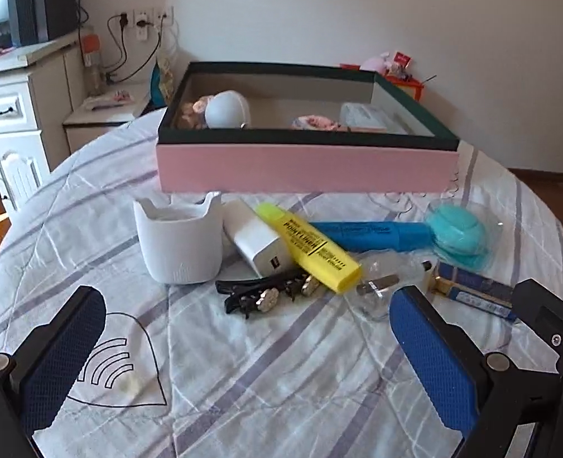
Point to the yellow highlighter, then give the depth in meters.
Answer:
(312, 248), 0.215 meters

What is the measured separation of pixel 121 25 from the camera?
114.1 cm

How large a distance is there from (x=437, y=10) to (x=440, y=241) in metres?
1.574

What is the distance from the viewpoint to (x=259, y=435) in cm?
14.3

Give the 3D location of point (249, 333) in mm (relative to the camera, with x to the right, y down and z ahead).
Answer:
(-17, 59, 189)

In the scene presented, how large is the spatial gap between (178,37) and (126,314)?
54.93 inches

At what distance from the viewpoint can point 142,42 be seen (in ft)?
3.944

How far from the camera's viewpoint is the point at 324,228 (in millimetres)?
255

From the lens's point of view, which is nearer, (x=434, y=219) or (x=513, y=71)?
(x=434, y=219)

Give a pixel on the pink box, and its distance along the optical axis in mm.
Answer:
(309, 168), 294 mm

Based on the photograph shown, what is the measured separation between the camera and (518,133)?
1.755 metres

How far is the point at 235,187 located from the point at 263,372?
0.562 ft

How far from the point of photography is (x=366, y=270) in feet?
0.745

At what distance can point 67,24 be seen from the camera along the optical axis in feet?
3.175

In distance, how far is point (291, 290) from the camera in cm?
21.0

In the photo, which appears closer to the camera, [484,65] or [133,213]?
[133,213]

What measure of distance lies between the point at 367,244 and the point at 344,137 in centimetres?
9.4

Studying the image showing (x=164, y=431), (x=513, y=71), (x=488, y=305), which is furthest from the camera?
(x=513, y=71)

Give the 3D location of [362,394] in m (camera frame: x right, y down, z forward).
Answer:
(0.044, 0.088, 0.164)
